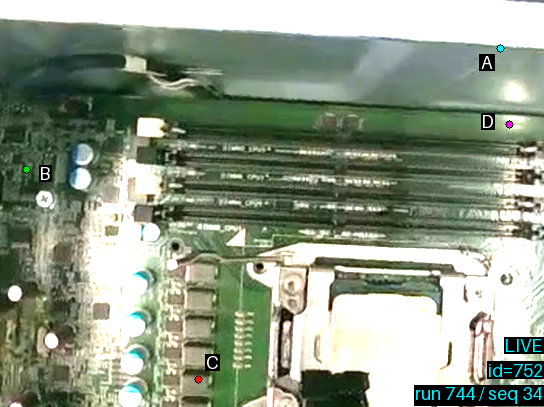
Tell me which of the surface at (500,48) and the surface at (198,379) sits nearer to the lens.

surface at (500,48)

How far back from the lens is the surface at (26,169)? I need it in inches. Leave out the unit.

9.3

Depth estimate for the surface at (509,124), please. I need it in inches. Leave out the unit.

9.0

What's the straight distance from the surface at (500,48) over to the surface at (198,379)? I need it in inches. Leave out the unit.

7.1

